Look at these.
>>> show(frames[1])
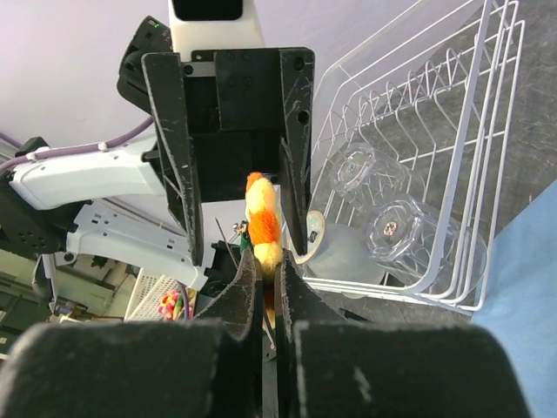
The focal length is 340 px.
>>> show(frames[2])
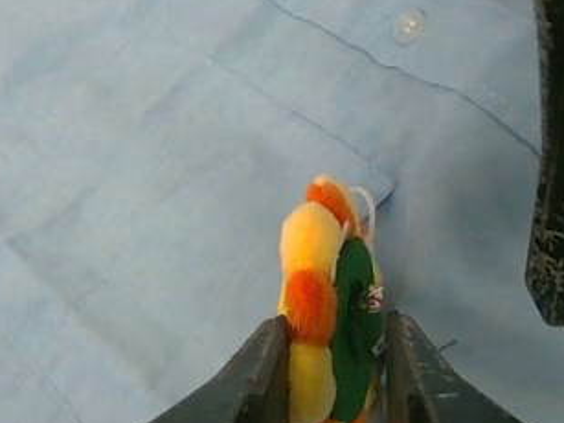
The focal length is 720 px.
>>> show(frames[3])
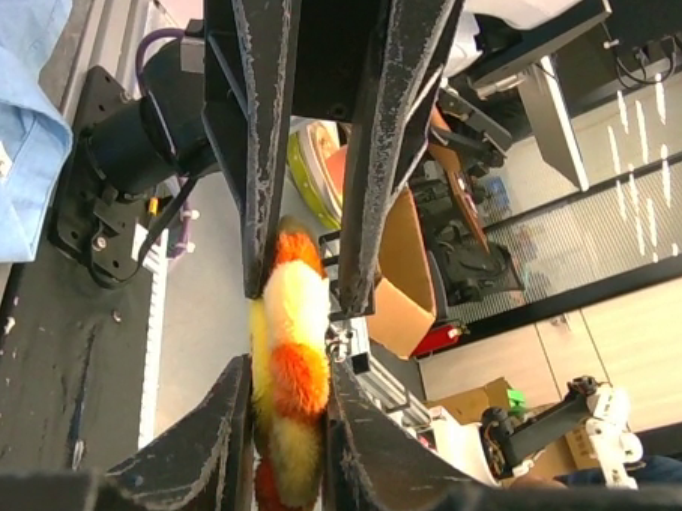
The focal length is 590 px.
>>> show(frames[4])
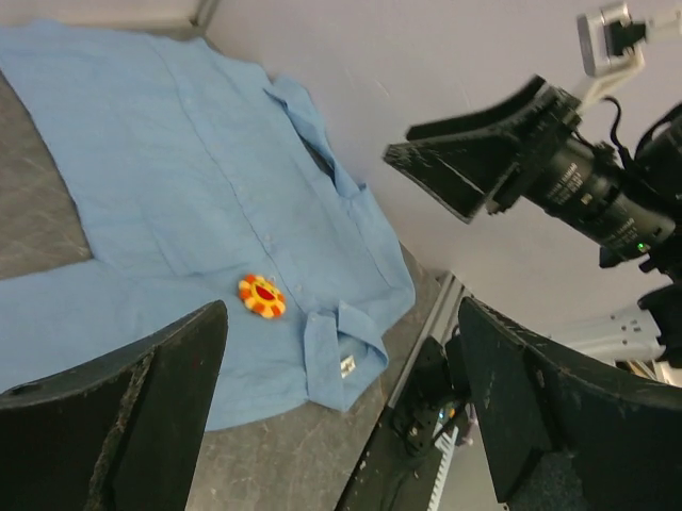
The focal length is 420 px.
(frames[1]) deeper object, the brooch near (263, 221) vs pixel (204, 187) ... Pixel (204, 187).
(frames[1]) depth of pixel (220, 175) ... 0.237 m.
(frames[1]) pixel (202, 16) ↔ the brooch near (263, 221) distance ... 0.146 m.
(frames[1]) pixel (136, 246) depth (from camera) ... 0.477 m.
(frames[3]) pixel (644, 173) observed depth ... 4.219 m.
